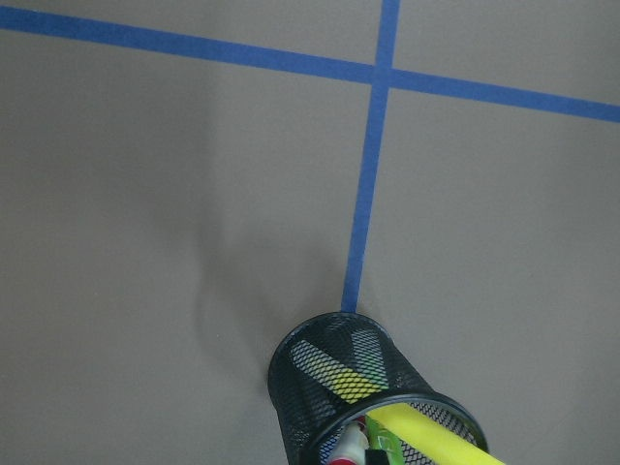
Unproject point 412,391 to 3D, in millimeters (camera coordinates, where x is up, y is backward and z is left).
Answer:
(-66, -187, -43)

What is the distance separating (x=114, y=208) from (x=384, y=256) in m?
0.15

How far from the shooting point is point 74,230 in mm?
231

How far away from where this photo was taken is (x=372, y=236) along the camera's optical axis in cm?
26.5

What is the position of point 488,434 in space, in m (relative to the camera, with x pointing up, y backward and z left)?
(-0.141, -0.315, -0.126)

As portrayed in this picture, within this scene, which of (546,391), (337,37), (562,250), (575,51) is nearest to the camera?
(337,37)

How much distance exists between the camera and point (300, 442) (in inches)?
7.69

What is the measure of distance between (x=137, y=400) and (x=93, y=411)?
24mm

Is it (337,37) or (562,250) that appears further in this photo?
(562,250)

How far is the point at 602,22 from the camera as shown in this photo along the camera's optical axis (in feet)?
0.87

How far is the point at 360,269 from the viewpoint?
26.8 cm

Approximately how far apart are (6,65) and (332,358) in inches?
8.31

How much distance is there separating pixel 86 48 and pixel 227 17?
6.9cm

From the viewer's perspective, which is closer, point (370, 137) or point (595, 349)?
point (370, 137)

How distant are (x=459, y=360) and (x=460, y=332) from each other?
2.0 centimetres

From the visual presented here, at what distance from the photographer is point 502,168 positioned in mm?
273

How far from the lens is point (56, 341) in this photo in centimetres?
24.1

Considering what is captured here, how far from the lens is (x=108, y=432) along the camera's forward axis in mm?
258

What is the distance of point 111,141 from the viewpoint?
0.741 ft

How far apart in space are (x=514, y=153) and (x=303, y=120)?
132mm

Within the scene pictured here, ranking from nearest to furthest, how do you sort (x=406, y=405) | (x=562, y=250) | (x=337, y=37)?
1. (x=406, y=405)
2. (x=337, y=37)
3. (x=562, y=250)

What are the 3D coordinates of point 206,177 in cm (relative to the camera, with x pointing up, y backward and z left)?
(3.0, -23.9, 5.5)

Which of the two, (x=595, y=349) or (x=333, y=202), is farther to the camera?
(x=595, y=349)
